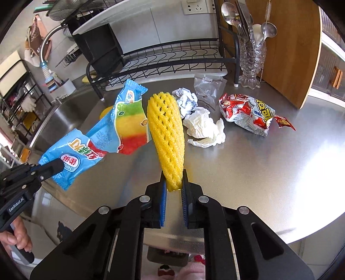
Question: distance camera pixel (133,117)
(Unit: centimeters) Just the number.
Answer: 16.9

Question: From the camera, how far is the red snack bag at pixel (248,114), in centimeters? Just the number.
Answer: 18.0

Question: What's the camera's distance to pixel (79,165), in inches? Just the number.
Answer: 5.7

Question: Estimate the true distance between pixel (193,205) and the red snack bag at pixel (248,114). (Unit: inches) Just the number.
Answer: 6.6

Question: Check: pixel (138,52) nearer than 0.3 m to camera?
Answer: No

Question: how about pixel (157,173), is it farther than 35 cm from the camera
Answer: No

